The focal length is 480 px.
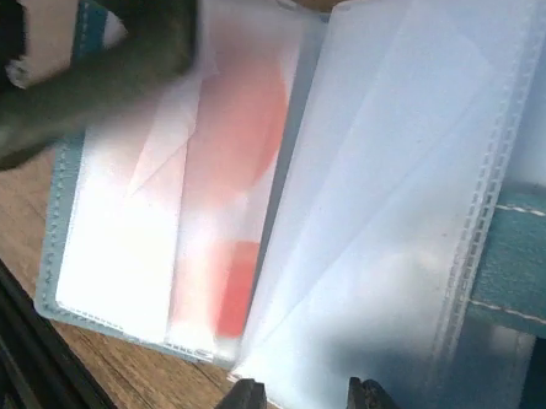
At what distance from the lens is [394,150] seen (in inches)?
3.55

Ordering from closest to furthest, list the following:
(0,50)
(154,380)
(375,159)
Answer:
(375,159)
(0,50)
(154,380)

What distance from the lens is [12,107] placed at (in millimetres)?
105

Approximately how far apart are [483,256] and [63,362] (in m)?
0.237

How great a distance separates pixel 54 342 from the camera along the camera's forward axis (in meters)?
0.259

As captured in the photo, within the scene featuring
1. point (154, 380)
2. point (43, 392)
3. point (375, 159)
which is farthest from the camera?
point (43, 392)

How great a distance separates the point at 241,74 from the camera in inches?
5.08

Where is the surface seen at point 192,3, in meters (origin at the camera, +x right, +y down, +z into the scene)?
(-0.014, -0.034, 0.085)

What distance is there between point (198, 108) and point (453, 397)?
94mm

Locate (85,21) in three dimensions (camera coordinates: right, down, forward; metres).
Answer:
(-0.045, -0.044, 0.120)

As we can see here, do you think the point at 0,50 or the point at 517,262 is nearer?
the point at 517,262

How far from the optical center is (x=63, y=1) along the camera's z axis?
29.5 centimetres

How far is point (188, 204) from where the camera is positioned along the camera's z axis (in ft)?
0.437

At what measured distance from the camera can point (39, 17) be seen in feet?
1.063

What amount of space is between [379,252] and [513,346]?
0.028 m

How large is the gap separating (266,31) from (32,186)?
0.741ft

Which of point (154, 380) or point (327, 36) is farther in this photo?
point (154, 380)

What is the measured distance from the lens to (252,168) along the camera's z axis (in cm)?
12.8

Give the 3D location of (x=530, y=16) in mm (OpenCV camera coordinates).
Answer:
(41, -30, 76)

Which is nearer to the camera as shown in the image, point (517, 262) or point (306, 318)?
point (517, 262)

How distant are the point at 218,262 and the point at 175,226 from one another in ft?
0.052

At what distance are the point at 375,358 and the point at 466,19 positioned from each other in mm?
63

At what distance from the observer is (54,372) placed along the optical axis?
0.256 m
